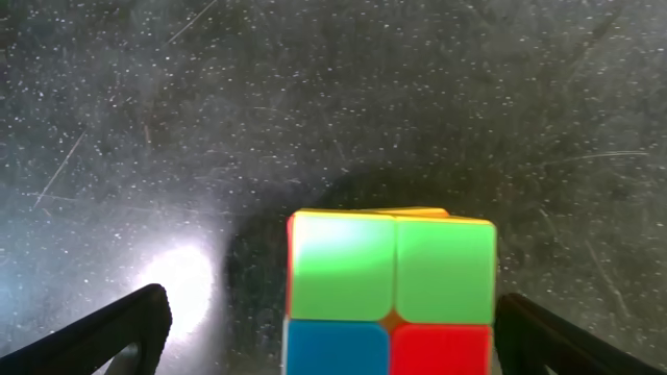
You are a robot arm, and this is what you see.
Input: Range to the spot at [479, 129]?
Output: 13.3 cm
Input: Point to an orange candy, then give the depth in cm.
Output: I'd need a view that shows the orange candy, and this one doesn't.
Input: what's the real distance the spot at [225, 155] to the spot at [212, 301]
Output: 5.5 cm
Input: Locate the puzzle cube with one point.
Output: [391, 275]
